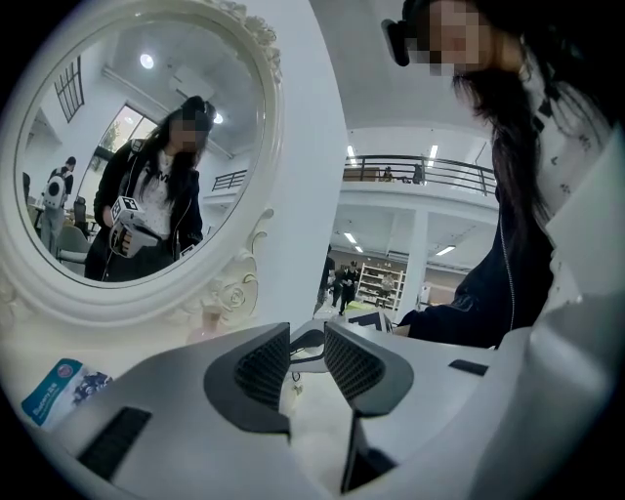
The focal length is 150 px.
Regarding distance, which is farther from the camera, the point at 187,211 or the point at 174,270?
the point at 187,211

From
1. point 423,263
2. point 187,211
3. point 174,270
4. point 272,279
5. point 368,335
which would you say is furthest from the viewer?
point 423,263

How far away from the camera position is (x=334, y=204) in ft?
2.89

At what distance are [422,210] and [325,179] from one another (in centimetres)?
224.4

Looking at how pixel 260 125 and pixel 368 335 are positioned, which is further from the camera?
pixel 260 125

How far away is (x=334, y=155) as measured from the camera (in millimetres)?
760

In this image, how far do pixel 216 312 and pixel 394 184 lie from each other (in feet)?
9.70

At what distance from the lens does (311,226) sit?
24.93 inches

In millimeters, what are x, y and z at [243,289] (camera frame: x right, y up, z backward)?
(-161, -97, -330)

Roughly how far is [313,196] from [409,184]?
2.49 metres

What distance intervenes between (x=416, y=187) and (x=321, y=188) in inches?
94.47

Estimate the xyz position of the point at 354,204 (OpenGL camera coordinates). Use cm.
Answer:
(85.6, 87.2, -272.6)

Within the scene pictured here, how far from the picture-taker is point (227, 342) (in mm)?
70

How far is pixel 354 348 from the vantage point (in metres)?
0.07

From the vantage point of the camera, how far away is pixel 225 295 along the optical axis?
0.917 feet

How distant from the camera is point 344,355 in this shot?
8.3cm

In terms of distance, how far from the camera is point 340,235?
4633 millimetres
